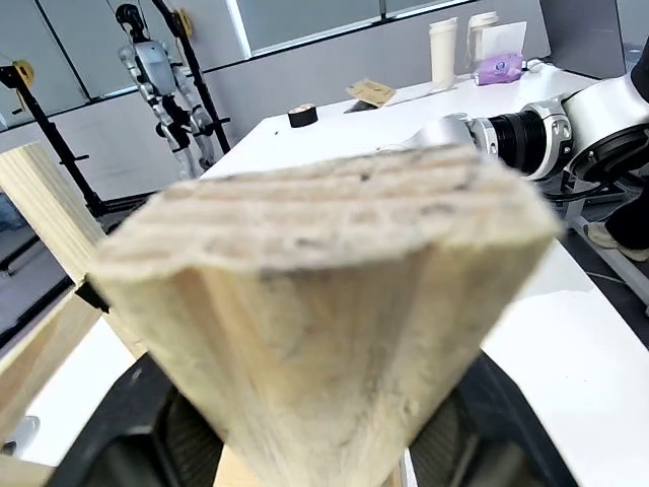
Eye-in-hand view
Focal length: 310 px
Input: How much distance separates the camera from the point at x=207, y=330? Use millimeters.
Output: 62 mm
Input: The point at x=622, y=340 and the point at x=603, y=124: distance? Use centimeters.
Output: 19.0 cm
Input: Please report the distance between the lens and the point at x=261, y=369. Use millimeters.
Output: 64 mm
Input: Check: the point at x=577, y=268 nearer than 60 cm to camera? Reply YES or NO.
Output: YES
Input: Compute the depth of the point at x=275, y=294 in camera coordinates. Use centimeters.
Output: 5.9 cm
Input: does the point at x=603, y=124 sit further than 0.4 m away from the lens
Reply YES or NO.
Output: NO
